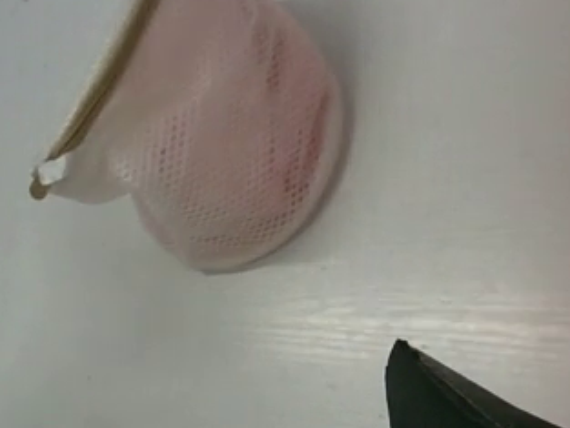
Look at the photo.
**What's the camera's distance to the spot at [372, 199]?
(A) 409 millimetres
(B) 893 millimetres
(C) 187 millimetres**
(A)

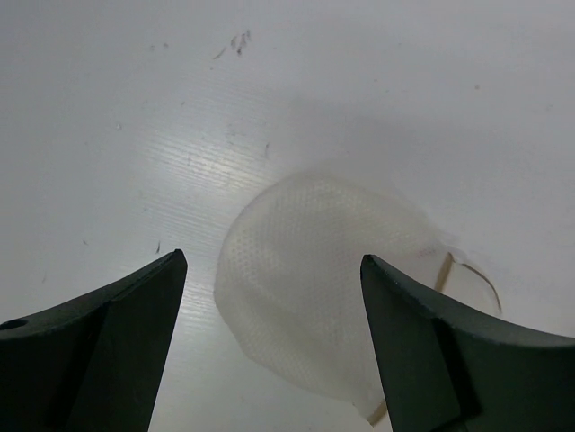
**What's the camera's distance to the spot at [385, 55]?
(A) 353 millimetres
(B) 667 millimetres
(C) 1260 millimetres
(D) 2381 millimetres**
(A)

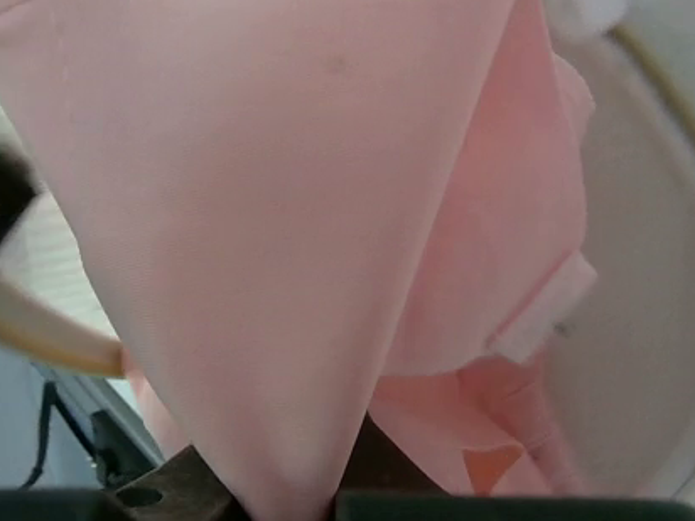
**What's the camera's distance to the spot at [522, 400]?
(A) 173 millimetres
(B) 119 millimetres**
(A)

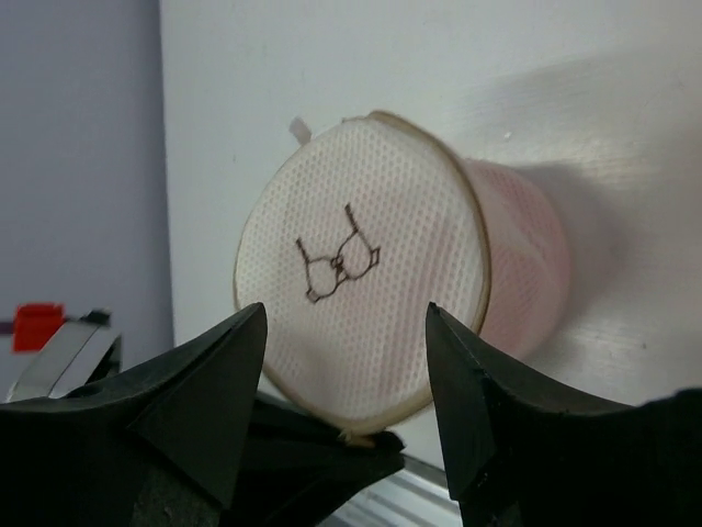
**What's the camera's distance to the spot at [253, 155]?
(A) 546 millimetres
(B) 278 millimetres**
(A)

